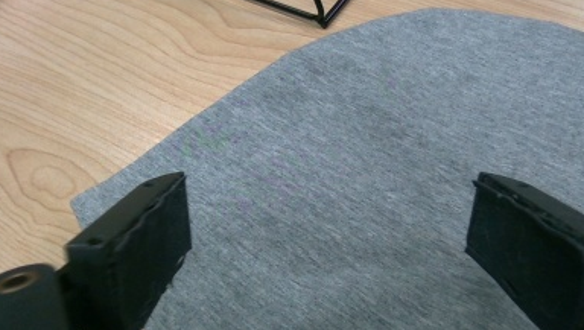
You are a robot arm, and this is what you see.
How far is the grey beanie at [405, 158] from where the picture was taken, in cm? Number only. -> 13.6
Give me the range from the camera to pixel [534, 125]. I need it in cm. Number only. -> 13.8
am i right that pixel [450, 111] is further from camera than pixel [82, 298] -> yes
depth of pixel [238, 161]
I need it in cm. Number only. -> 14.1
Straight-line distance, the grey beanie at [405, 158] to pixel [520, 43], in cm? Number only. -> 9.0
